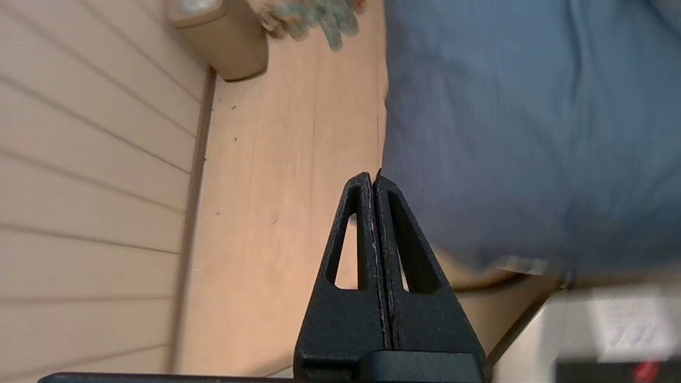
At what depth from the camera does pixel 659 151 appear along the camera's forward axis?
0.331 meters

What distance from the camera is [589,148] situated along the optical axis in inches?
13.75

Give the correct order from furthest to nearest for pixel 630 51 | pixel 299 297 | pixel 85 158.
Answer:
pixel 299 297 → pixel 85 158 → pixel 630 51

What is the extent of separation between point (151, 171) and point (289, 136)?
0.447m

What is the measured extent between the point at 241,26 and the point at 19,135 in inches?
26.73

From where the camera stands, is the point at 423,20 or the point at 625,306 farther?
the point at 625,306

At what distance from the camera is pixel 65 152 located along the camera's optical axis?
2.596 ft

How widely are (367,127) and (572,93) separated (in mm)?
803

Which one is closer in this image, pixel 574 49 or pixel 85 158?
pixel 574 49

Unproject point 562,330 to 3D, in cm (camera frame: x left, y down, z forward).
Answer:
(-41.1, 24.8, 62.9)

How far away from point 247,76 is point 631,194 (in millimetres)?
1234

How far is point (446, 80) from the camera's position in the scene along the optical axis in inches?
15.47

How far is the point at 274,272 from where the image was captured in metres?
1.120

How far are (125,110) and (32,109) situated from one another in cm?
24.9

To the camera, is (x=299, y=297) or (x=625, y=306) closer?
(x=625, y=306)

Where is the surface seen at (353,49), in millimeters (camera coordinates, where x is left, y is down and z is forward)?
(-49, -512, 1216)

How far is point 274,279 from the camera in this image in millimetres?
1116

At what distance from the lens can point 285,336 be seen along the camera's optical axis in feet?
3.426

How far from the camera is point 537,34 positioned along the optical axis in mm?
375

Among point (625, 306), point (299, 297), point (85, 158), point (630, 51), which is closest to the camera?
point (630, 51)

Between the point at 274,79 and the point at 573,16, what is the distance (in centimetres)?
105.1

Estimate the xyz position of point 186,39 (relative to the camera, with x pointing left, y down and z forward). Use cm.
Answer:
(49.8, -50.7, 112.1)

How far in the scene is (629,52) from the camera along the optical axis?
0.357m
